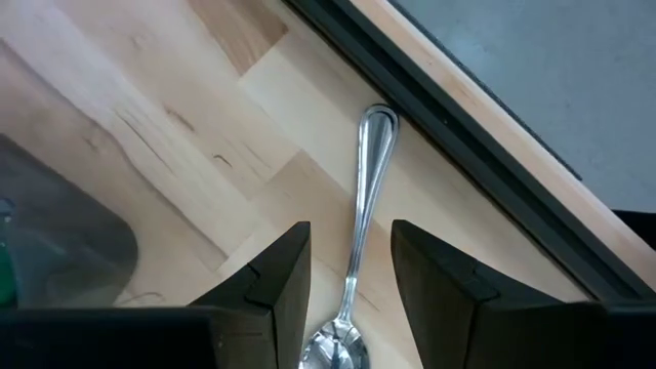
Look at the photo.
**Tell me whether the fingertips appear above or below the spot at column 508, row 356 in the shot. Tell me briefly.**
In the shot, the fingertips are above the spot at column 508, row 356.

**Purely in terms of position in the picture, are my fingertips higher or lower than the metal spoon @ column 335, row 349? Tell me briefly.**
In the picture, the fingertips appear higher than the metal spoon @ column 335, row 349.

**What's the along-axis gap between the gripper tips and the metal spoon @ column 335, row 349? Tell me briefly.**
4.1 centimetres forward.

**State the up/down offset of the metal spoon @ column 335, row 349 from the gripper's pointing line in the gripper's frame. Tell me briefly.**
You need 9.1 centimetres down.

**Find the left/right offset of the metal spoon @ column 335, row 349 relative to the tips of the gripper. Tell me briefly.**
It's 0.6 centimetres to the left.

